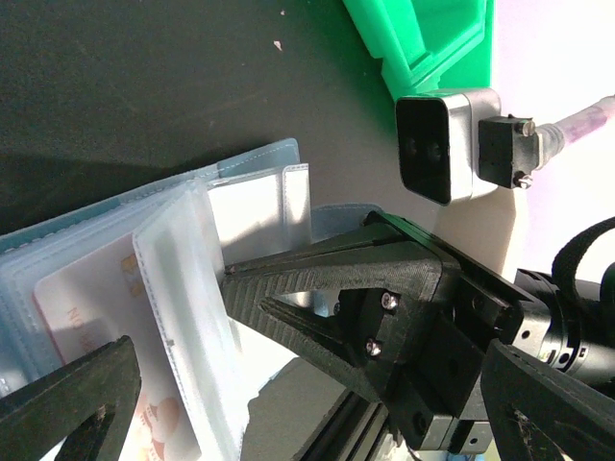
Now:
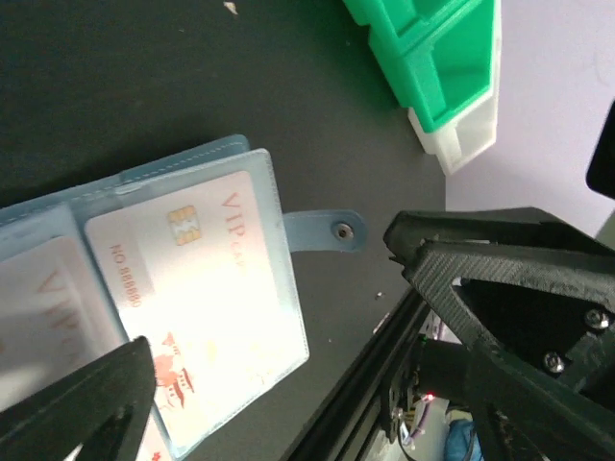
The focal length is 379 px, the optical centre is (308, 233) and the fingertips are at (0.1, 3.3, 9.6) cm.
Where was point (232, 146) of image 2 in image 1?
[282, 149]
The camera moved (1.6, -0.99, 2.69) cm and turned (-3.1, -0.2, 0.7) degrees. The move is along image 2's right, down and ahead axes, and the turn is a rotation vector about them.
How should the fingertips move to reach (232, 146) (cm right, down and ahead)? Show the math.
Same point in image 1: (282, 149)
Lens distortion: small
Without the rotation = (282, 149) rotated by (3.1, 0.2, -0.7) degrees = (282, 128)
Disparity in x = 282 − 232 = 50 px
Pixels from centre = 282 − 308 = -26 px
Depth = (focal length × move right − pixels from centre × move ahead) ÷ disparity = (379 × 1.6 − (-26) × 2.69) ÷ 50 = (606.4 − (-69.94)) ÷ 50 = 676.34 ÷ 50 = 13.5 cm
Right of the camera = (x − centre x) × depth ÷ focal length = (232 − 308) × 13.5 ÷ 379 = -2.7 cm
Down from the camera = (y − centre y) × depth ÷ focal length = (146 − 233) × 13.5 ÷ 379 = -3.1 cm
Offset = (right, down, depth) − fingertips = (-2.7, -3.1, 13.5) − (0.1, 3.3, 9.6) = (-2.8, -6.4, 3.9) cm
Between the fingers? no
